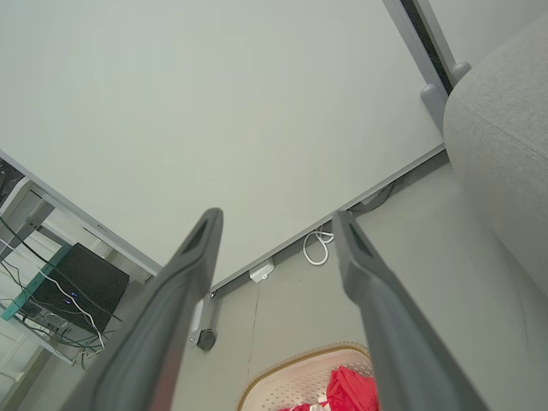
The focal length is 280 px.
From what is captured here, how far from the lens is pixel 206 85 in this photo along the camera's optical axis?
25.92 inches

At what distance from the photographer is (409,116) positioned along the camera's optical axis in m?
0.691

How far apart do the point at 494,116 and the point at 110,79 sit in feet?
2.466

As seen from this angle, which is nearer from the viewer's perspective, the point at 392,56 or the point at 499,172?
the point at 499,172

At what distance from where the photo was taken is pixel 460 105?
1.236 ft

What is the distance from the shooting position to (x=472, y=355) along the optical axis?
0.454 m

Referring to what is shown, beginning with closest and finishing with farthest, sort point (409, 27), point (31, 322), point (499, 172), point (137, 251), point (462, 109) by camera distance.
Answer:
point (499, 172) → point (462, 109) → point (409, 27) → point (137, 251) → point (31, 322)

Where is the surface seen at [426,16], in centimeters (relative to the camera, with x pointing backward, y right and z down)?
(-57.2, 32.5, -40.6)

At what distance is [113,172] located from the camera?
31.14 inches

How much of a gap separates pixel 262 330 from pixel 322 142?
22.63 inches

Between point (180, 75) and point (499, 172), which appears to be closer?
point (499, 172)

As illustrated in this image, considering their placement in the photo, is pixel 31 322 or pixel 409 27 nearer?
pixel 409 27

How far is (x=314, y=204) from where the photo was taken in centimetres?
84.2

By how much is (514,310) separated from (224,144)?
70.3 centimetres

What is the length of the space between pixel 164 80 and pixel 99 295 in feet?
6.203

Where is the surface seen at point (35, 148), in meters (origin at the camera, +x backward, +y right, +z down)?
(-0.754, -0.655, -0.156)

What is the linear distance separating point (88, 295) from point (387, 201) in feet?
6.620

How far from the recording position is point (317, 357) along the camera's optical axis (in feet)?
1.583

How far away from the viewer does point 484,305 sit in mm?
492

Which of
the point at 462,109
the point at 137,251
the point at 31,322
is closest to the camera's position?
the point at 462,109

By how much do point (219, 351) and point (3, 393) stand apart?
8.351ft

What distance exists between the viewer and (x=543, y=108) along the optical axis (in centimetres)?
25.0

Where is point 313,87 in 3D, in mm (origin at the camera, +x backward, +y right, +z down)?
(-656, 93, -281)
